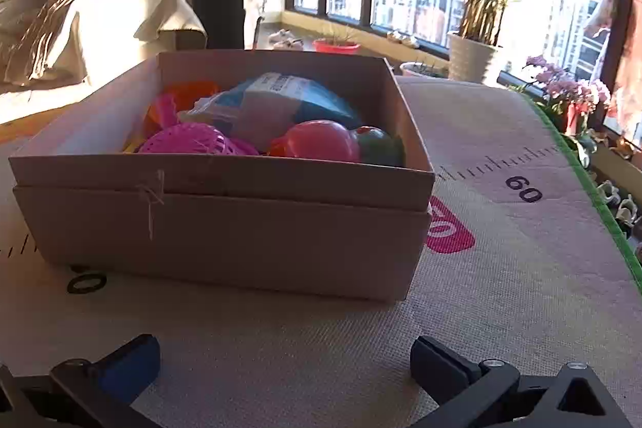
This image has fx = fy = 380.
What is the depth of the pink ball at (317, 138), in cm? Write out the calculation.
Physical span ≈ 3.8 cm
Opposite edges: (283, 136), (357, 142)
Apparent span = √((357 − 283)² + (142 − 136)²) = 74 px
Distance = focal length × physical span ÷ apparent span = 380 × 3.8 ÷ 74 = 19.5 cm
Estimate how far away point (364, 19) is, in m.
2.797
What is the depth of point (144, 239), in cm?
16.8
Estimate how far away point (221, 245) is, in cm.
16.4
